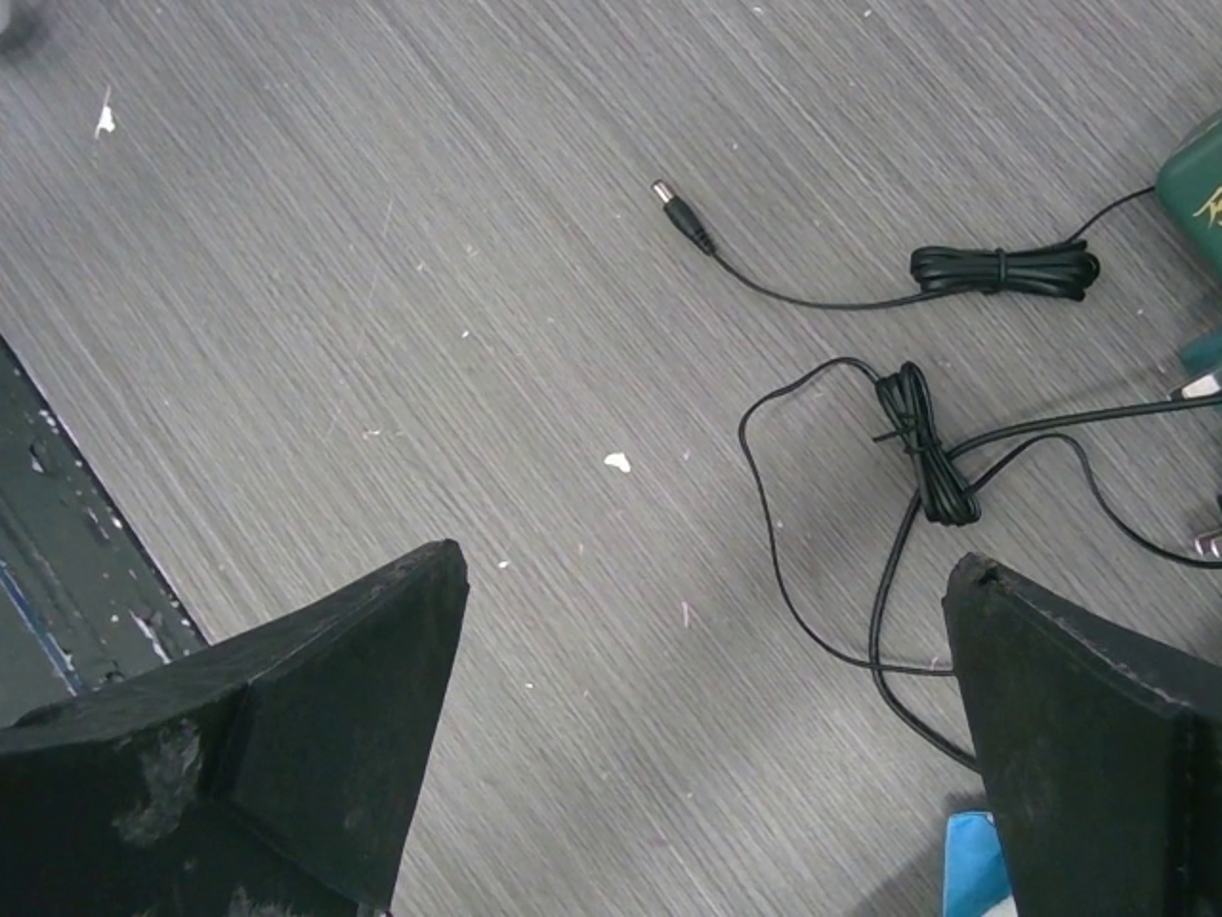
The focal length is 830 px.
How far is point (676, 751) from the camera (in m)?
0.321
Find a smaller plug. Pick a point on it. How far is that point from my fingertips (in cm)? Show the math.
Where the fingertips would meet: pixel (700, 569), depth ≈ 14.9 cm
Smaller plug: pixel (674, 205), depth ≈ 31.9 cm
Ahead = object depth - fingertip depth = 31.9 - 14.9 = 17.0 cm
Right of the fingertips ≈ -1.3 cm
Down from the fingertips ≈ -12.0 cm
Straight-line distance = sqrt(ahead^2 + right^2 + down^2) = sqrt(17.0^2 + (-1.3)^2 + (-12.0)^2) = 20.8 cm
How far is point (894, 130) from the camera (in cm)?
31.1
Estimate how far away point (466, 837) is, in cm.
33.4
